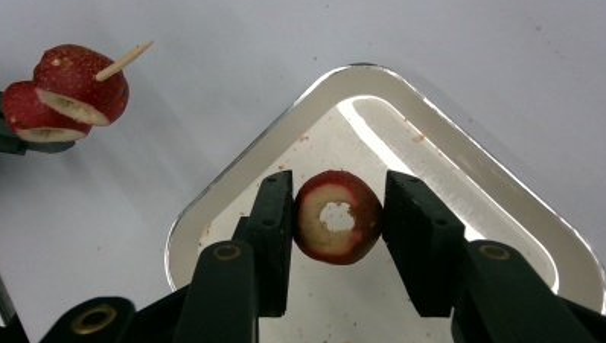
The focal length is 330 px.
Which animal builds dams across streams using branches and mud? The beaver
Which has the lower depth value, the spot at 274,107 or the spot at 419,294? The spot at 419,294.
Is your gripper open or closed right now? It is closed around a round red item, with the fingers held apart by it.
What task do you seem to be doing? Handling cut radish-like pieces, perhaps for skewering
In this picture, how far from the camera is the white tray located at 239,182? Approximately 17.5 cm.
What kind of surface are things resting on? A plain, light grey surface
